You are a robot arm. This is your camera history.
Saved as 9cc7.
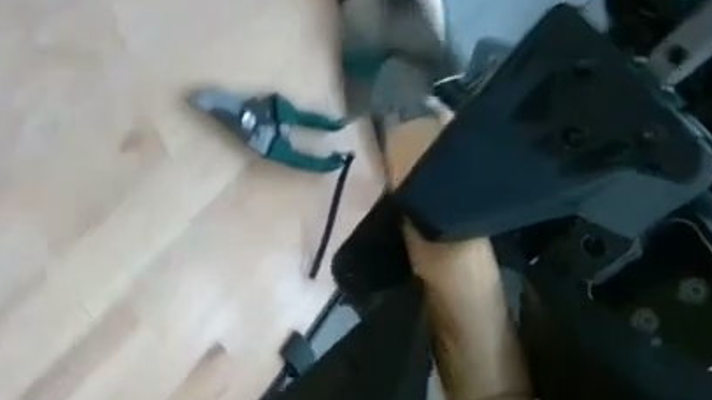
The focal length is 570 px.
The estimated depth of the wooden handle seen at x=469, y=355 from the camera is 3.6in.
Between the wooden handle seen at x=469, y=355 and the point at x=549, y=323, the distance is 0.6in.
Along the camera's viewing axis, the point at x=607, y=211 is 4.9in out.
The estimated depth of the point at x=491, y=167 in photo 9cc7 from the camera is 4.4in.
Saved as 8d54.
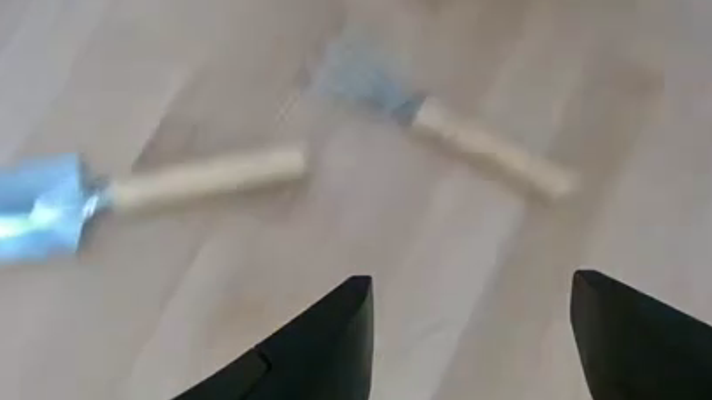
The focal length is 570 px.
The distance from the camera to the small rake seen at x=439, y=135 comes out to 12.1in.
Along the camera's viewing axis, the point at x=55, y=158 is 11.1in out.
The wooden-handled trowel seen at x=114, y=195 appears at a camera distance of 11.1in.
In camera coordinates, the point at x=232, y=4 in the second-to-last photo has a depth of 15.3in.
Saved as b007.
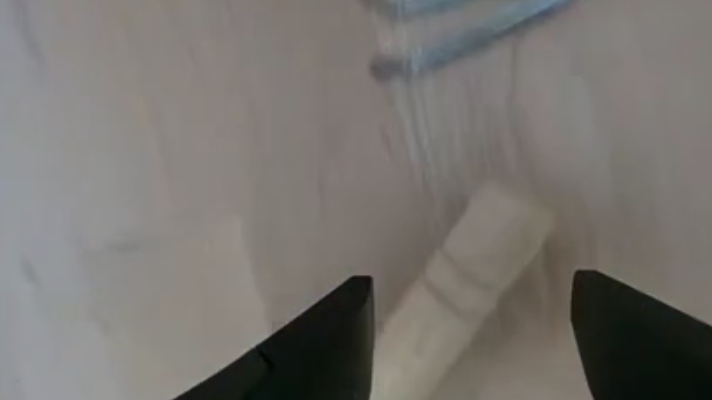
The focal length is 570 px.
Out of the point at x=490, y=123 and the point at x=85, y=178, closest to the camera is the point at x=490, y=123.
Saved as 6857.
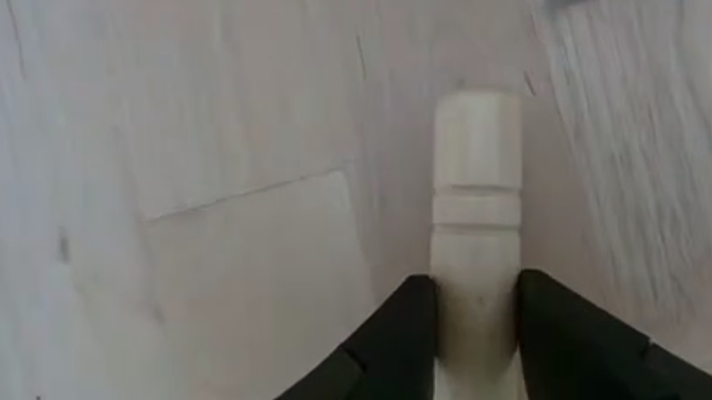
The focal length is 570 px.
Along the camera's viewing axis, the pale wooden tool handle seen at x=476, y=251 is 3.8in out.
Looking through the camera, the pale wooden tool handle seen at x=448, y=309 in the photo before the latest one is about 5.5in away.
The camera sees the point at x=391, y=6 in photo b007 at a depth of 5.6in.
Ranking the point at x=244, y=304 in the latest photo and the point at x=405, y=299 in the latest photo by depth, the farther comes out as the point at x=244, y=304 in the latest photo.
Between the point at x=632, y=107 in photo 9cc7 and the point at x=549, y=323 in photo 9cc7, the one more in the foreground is the point at x=549, y=323 in photo 9cc7.
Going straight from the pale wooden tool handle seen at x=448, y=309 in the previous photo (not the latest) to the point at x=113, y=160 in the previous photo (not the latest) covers 3.9in.
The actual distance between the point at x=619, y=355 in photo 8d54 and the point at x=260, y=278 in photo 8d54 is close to 8.8in.
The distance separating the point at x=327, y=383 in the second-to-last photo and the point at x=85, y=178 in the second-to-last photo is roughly 4.7in.
